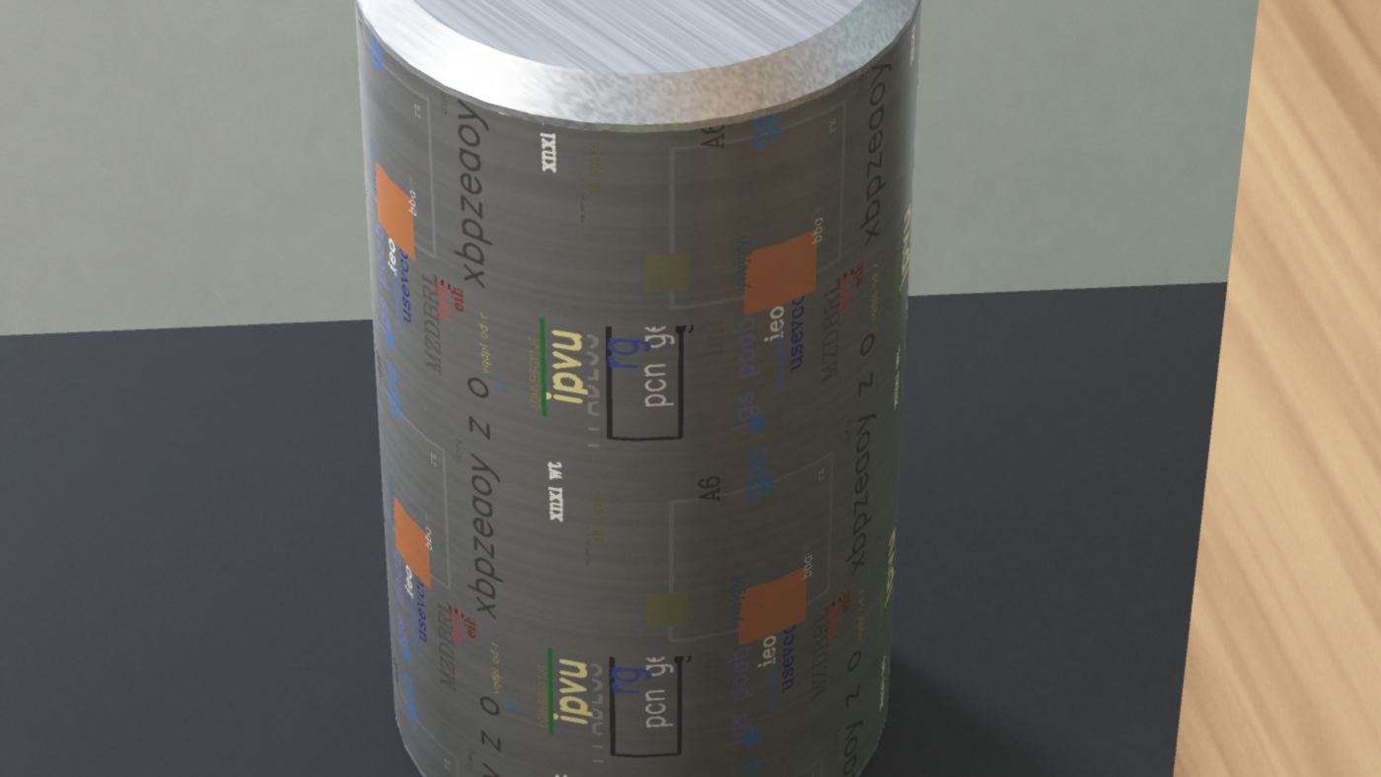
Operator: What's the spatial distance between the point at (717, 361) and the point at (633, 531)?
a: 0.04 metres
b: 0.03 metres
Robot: b
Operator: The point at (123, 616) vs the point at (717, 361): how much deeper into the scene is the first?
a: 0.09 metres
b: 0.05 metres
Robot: a
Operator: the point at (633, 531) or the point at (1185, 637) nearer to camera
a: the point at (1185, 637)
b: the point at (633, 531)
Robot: b
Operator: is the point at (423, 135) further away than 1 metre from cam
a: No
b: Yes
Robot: a
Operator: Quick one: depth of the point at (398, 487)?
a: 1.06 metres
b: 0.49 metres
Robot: b
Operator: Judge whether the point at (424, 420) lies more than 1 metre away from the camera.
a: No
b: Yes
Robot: a
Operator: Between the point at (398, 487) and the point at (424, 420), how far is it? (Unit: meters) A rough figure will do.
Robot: 0.02 metres.
